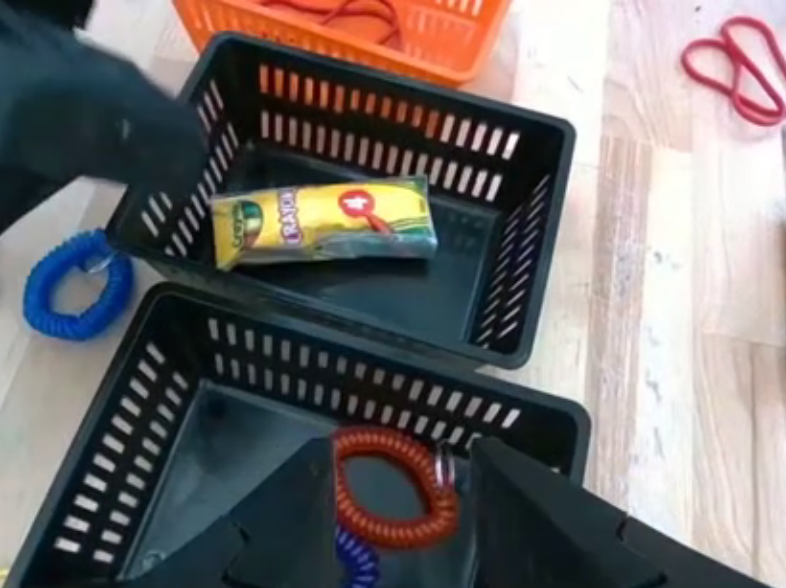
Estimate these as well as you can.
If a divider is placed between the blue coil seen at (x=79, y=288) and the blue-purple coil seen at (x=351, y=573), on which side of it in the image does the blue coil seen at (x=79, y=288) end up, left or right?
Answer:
left
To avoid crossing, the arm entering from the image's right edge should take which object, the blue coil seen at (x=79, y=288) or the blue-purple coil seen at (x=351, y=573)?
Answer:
the blue-purple coil
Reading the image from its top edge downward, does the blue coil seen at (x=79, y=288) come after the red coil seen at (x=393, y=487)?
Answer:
no
